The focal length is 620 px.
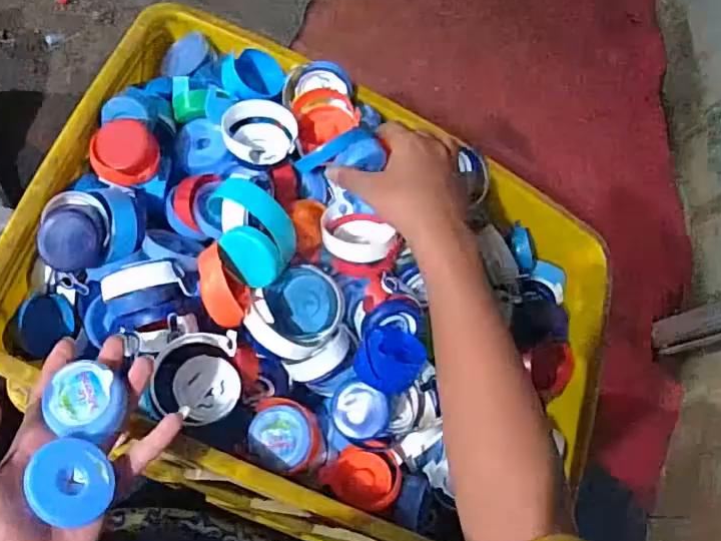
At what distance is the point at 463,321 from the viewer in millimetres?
445

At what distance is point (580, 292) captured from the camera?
0.751m

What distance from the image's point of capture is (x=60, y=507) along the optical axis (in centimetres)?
32.5

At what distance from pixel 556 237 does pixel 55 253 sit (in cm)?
58.7

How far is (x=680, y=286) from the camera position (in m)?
2.062

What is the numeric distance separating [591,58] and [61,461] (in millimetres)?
2736

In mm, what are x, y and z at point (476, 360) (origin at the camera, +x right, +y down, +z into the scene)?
(85, 62, 435)

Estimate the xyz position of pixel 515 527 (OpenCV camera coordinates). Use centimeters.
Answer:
(11.8, 17.1, 39.7)

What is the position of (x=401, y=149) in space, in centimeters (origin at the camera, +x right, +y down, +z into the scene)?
(3.8, -10.1, 51.5)

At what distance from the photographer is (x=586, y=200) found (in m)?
2.219

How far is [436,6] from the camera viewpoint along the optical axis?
2297 mm

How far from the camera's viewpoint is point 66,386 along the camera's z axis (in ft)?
1.208

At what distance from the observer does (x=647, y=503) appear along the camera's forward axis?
1860mm

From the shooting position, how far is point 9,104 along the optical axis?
6.179 feet
